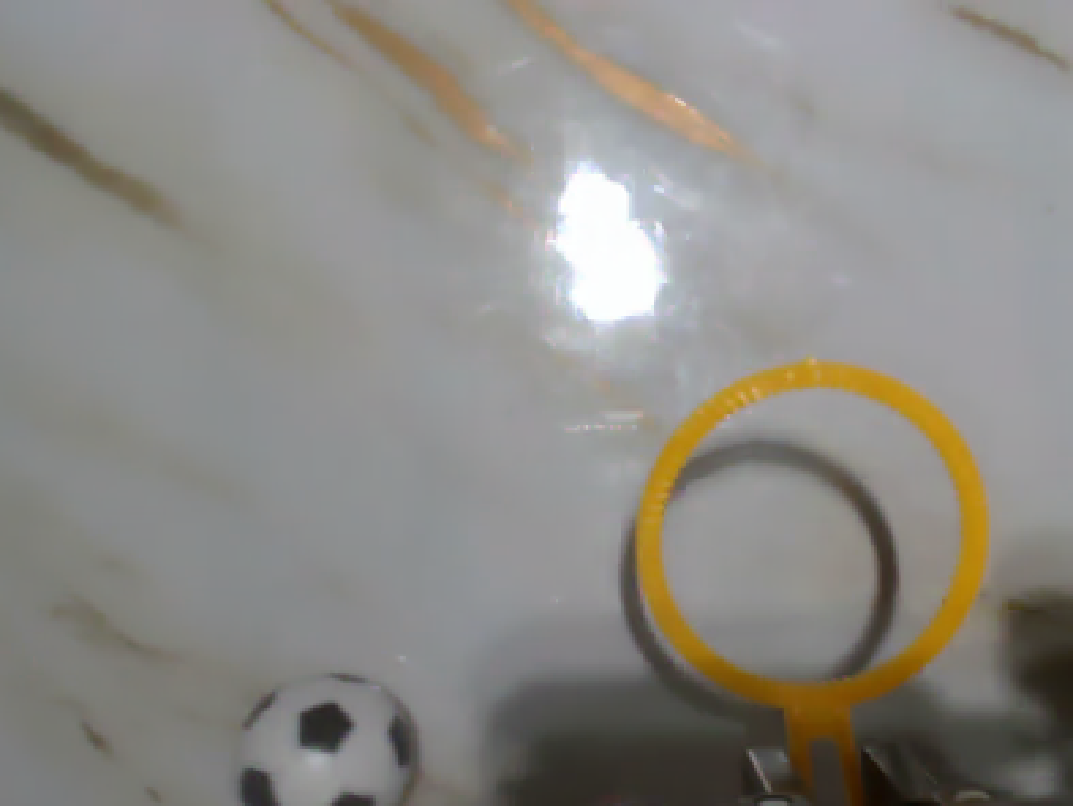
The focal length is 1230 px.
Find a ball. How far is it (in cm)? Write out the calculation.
Position in the image: (330, 739)
Endpoints: (241, 763), (415, 763)
Apparent span = 415 − 241 = 174 px
Physical span ≈ 3.4 cm
Depth = focal length × physical span / apparent span = 1230 × 3.4 / 174 = 24.0 cm
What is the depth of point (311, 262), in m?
0.267
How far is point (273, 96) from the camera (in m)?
0.266
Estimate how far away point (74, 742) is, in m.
0.269
